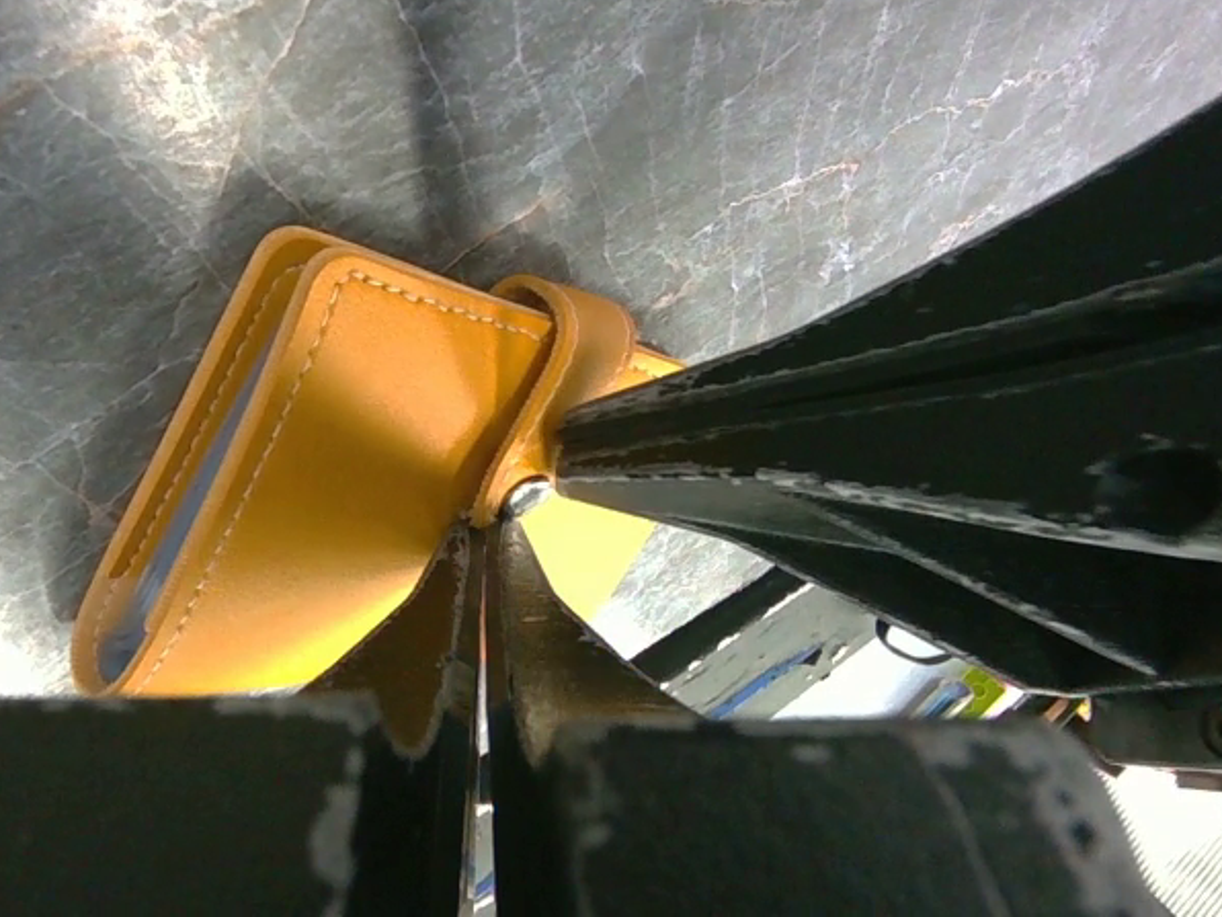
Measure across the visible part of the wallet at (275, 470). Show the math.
Real size ≈ 7.7 cm
Opposite edges: (72, 644), (486, 291)
Size in pixels = √((486 − 72)² + (644 − 291)²) = 544 px
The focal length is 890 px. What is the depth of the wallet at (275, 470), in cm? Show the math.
Distance = focal length × real size ÷ size in pixels = 890 × 7.7 ÷ 544 = 12.6 cm
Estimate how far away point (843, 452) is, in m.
0.10
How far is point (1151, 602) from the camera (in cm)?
10.5
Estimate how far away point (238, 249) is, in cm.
11.1
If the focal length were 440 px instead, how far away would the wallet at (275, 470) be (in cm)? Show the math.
Distance = focal length × real size ÷ size in pixels = 440 × 7.7 ÷ 544 = 6.2 cm
